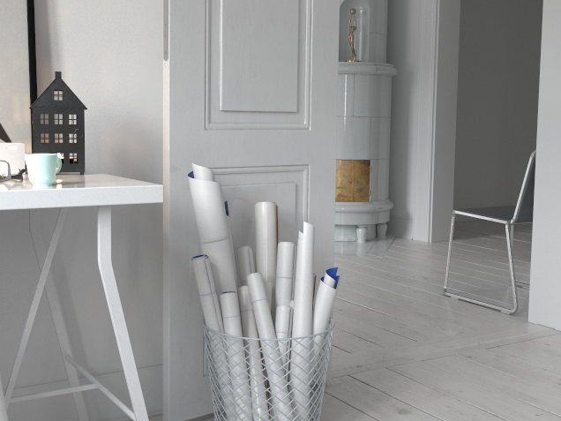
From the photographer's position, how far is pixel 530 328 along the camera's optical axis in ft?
11.5

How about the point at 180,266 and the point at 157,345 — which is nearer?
the point at 180,266

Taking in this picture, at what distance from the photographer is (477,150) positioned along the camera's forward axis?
729 centimetres

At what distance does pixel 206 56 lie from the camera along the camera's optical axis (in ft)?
7.39

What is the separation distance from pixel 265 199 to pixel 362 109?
345 centimetres

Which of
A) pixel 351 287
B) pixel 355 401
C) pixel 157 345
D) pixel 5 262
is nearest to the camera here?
pixel 5 262

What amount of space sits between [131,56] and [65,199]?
0.86 m

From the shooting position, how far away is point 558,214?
11.4 feet

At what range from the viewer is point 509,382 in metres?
2.80

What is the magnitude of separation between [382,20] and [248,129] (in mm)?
3771

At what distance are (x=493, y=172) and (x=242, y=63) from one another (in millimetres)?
5522

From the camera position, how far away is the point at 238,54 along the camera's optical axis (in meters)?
2.33

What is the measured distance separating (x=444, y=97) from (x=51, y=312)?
14.3 ft

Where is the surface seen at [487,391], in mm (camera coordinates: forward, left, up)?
(2702, -708, -619)

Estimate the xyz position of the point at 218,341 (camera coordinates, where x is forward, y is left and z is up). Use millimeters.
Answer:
(2144, 170, -357)

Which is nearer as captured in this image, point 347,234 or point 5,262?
point 5,262

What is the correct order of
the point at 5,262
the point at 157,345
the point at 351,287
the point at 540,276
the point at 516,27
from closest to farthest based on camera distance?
the point at 5,262
the point at 157,345
the point at 540,276
the point at 351,287
the point at 516,27

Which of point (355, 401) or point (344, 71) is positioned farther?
point (344, 71)

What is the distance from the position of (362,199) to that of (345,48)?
3.73 feet

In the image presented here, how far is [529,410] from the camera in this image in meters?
2.53

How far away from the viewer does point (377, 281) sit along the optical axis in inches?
177

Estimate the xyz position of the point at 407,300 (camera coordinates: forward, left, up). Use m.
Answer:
(4.05, -0.65, -0.46)

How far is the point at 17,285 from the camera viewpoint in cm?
217
